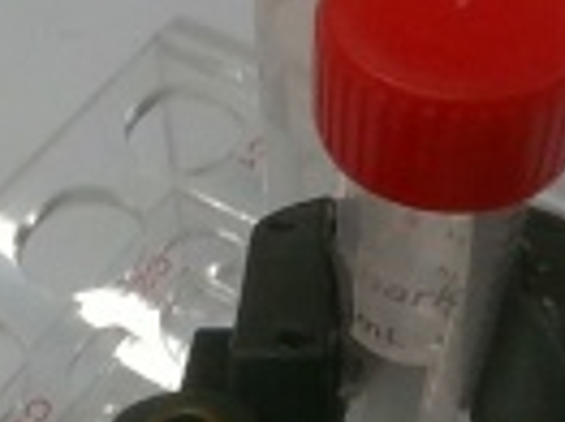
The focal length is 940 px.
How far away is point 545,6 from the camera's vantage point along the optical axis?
56mm

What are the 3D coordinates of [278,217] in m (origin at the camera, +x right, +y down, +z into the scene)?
(0.000, 0.001, 0.102)

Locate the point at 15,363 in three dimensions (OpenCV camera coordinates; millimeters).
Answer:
(-55, 32, 196)

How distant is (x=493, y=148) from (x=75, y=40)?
0.217 m

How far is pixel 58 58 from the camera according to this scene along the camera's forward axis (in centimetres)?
25.2

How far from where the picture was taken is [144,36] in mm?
258

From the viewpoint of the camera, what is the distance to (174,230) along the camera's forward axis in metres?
0.125

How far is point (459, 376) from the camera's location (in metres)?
0.083

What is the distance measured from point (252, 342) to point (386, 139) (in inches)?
1.05

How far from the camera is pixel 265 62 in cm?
8.8

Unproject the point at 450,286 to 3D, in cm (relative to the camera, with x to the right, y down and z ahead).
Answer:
(1.3, 0.6, 7.1)

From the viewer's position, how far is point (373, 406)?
86 mm

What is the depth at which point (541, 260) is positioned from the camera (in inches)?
3.43

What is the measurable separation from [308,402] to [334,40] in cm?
3.1

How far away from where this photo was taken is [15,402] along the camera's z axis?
190 mm
